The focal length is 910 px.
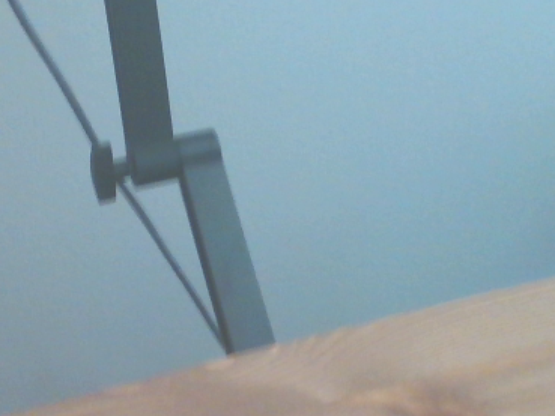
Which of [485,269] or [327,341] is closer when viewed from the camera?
[327,341]

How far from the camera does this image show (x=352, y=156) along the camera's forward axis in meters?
0.73

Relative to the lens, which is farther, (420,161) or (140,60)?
(420,161)

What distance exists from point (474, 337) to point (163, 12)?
12.41 inches

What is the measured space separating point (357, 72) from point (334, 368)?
1.090ft

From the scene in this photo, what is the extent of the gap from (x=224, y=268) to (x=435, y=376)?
133 mm

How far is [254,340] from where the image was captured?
47.9 centimetres

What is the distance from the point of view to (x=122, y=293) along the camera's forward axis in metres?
0.71

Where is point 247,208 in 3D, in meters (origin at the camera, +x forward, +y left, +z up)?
(0.726, 0.024, 0.000)

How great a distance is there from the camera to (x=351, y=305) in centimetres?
81.6

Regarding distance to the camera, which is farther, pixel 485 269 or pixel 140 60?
pixel 485 269

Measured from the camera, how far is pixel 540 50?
0.75 m

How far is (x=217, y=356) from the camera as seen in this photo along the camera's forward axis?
768 mm

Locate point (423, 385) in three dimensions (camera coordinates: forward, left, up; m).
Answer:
(0.410, -0.064, -0.079)

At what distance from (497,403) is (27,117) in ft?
1.21

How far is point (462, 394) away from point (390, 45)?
1.157 ft

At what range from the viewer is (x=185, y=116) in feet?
2.18

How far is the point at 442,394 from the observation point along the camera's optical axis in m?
0.41

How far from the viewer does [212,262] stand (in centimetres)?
49.3

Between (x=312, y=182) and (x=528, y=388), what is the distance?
347 mm

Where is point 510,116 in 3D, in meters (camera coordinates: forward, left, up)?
(0.770, -0.192, 0.076)
